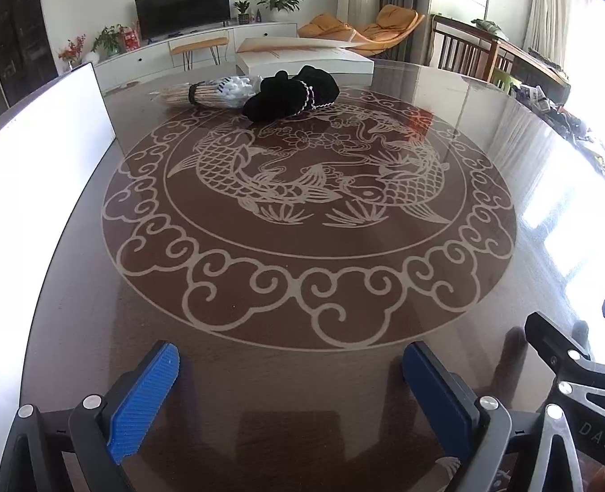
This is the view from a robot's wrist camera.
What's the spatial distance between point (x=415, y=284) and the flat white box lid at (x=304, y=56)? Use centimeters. It comes to 39.1 centimeters.
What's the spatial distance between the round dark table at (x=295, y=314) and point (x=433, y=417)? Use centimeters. It comes to 7.7 centimeters.
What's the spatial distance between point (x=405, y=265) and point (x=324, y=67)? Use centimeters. It comes to 35.9 centimeters.
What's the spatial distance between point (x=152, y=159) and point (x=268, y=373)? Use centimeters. It comes to 20.3 centimeters.
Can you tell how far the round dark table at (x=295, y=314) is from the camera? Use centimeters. About 12.6 centimeters.
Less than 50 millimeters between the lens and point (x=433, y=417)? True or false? False.
